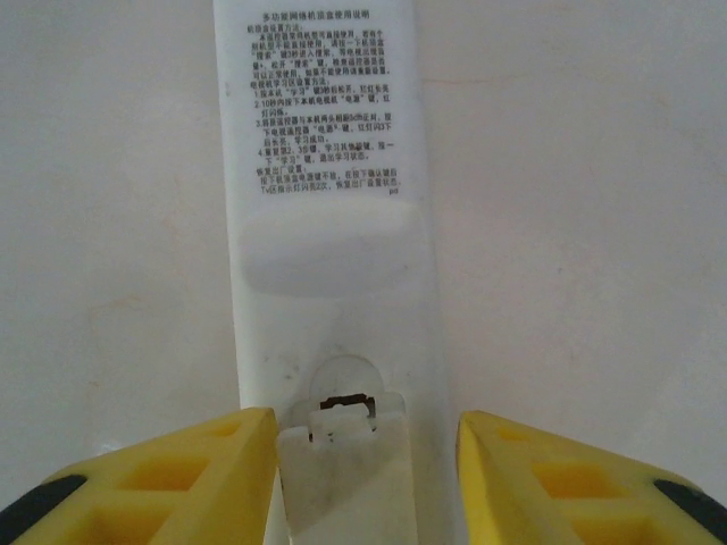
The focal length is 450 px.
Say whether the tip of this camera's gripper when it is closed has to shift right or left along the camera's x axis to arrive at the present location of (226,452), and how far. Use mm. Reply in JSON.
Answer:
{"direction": "left", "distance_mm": 23}

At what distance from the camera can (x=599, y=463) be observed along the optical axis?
0.069 m

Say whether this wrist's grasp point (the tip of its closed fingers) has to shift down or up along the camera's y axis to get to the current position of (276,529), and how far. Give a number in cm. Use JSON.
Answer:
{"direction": "down", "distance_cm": 2.1}

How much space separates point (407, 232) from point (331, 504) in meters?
0.060

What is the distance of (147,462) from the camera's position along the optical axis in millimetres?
70

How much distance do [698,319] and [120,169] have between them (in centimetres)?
16.3

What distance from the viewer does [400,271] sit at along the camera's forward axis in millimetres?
100

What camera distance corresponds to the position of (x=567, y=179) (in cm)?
12.4

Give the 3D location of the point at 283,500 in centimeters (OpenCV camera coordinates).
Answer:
(-1.6, 4.8, 9.3)

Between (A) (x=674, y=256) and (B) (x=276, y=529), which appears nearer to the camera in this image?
(B) (x=276, y=529)

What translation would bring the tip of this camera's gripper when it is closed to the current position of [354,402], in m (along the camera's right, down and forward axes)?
(-0.003, -0.005, 0.003)

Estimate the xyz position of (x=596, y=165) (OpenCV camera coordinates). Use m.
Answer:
(0.067, -0.030, 0.125)

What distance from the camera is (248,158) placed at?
0.100 metres

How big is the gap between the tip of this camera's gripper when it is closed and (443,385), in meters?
0.022

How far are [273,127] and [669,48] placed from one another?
119 millimetres

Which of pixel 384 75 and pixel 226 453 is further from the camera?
pixel 384 75

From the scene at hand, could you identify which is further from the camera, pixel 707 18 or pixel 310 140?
pixel 707 18

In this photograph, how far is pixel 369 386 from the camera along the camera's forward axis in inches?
3.84

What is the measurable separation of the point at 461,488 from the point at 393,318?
38 millimetres

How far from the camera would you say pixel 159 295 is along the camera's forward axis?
4.40 inches

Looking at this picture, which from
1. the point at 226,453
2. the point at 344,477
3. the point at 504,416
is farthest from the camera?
the point at 504,416

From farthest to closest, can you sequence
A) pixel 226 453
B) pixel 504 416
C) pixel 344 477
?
pixel 504 416 → pixel 344 477 → pixel 226 453

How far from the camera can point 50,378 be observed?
0.108m

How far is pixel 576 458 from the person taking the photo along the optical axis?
7.0 cm

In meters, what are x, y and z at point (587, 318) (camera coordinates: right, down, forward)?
(0.063, 0.013, 0.123)

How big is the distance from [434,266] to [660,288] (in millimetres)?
72
